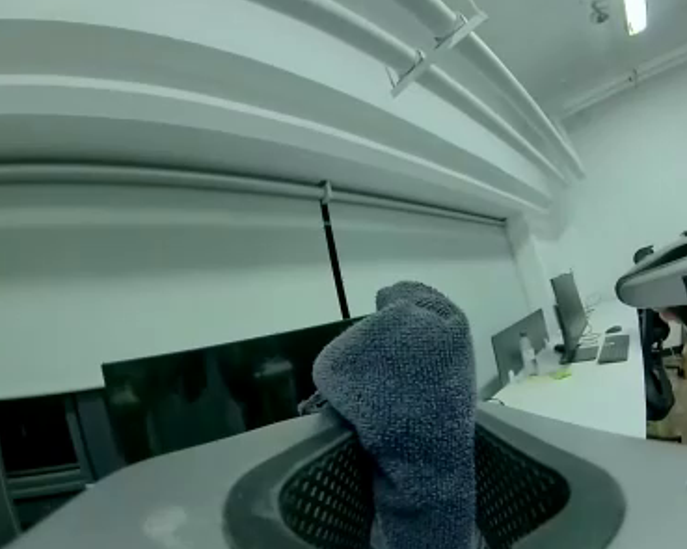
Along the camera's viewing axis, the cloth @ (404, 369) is 7.5 centimetres out.
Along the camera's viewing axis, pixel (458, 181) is 141.1 centimetres out.
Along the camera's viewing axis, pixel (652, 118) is 142.2 centimetres out.
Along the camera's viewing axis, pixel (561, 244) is 229.9 centimetres out.
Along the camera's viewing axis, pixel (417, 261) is 135.4 centimetres out.
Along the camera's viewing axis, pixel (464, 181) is 145.0 centimetres out.
